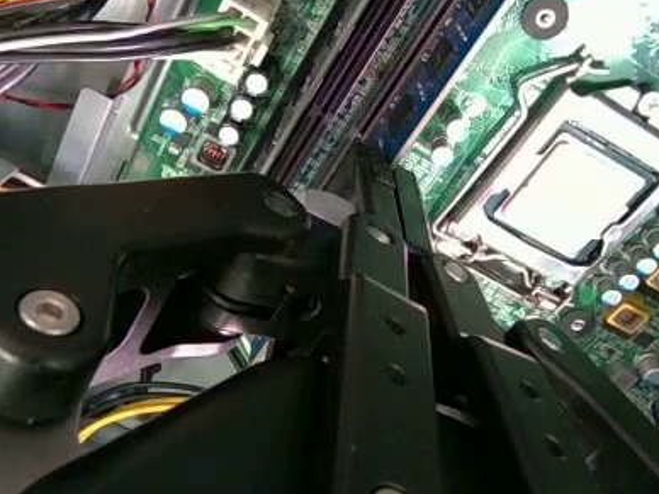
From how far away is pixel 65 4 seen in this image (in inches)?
5.17

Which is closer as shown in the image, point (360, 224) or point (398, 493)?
point (398, 493)

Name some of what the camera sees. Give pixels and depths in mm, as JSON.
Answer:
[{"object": "CPU socket", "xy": [573, 189], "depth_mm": 195}]

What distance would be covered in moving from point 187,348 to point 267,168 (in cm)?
8.4

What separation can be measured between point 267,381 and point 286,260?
0.107 feet

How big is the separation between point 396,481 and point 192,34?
11.2 cm

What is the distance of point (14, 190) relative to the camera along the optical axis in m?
0.088

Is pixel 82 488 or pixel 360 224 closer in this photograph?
pixel 82 488

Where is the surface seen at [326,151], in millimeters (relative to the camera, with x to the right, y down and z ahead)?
(-1, -28, 195)

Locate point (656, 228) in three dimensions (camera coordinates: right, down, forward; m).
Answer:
(0.099, -0.006, 0.203)

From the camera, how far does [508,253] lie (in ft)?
0.687

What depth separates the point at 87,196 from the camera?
0.094 m

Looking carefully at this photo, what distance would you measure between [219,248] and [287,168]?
0.095 m

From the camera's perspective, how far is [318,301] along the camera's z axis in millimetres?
116

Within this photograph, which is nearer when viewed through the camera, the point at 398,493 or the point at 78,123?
the point at 398,493

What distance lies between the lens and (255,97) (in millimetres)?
184

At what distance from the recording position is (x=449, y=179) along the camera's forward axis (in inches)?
7.96

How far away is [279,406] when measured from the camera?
8.2cm
